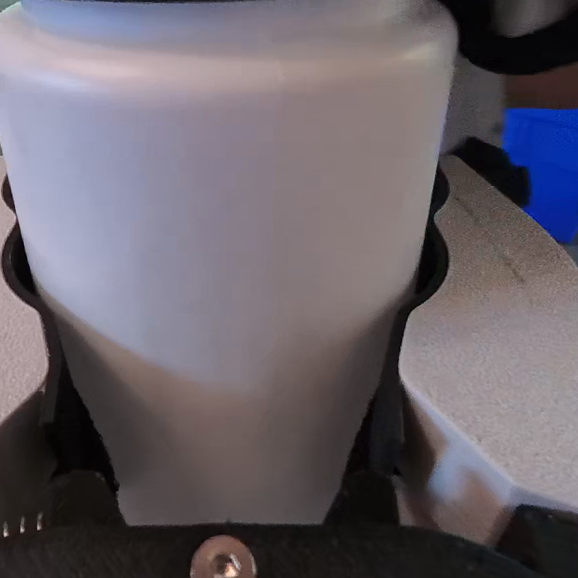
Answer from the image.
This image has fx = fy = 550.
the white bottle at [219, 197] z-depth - 6cm
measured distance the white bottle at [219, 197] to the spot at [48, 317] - 4cm
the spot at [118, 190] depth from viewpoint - 6cm
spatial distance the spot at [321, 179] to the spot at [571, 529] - 4cm
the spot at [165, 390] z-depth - 8cm
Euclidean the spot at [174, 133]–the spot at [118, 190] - 1cm
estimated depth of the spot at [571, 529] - 7cm
